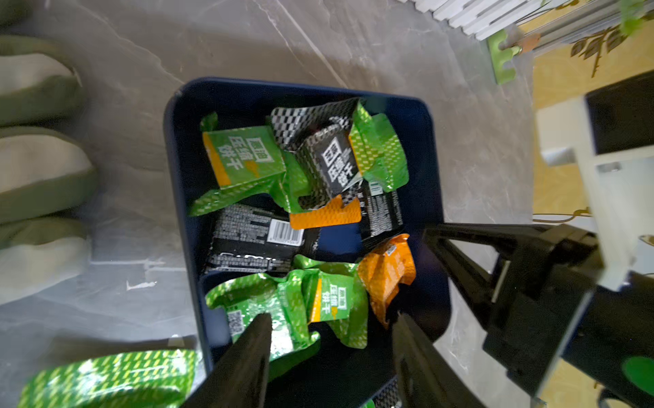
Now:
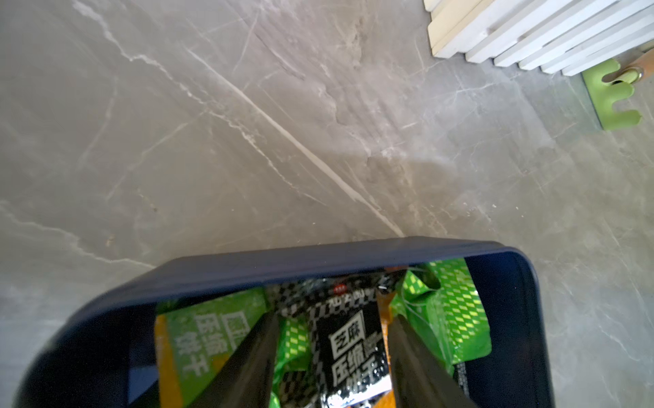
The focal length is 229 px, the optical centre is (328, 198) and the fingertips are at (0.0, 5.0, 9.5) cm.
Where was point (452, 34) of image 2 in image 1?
out of view
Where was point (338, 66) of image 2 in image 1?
out of view
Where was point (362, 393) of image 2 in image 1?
[348, 183]
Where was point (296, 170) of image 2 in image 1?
[304, 54]
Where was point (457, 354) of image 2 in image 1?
[389, 181]
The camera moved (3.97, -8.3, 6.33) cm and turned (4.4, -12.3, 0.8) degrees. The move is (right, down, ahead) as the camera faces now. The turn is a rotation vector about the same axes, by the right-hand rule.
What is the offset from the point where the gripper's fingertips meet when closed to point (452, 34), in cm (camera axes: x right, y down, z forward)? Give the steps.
Same point in image 1: out of view, so can't triangulate
Depth by eye ≈ 16.9 cm
Right of the camera ≈ 9.2 cm
Down from the camera ≈ -11.4 cm
From the fingertips = (right, down, depth) - fingertips = (9.2, -11.4, 16.9) - (0.0, 5.0, 9.5) = (9.2, -16.4, 7.4) cm
If I closed now, would that point be between the fingertips? no
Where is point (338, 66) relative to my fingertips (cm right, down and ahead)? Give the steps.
Same point in image 1: out of view, so can't triangulate
Depth by eye ≈ 15.3 cm
Right of the camera ≈ 0.6 cm
Down from the camera ≈ -8.3 cm
From the fingertips = (right, down, depth) - fingertips = (0.6, -8.3, 15.3) - (0.0, 5.0, 9.5) = (0.6, -13.3, 5.8) cm
If I closed now, would that point be between the fingertips? no
